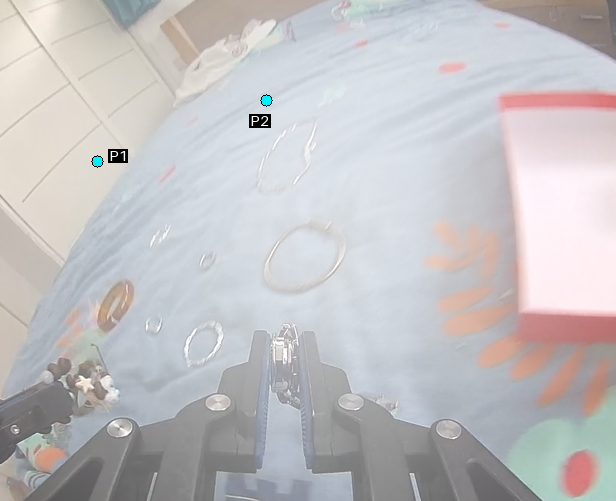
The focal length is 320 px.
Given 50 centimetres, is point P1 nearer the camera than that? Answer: Nope
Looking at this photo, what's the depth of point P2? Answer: 61.5 centimetres
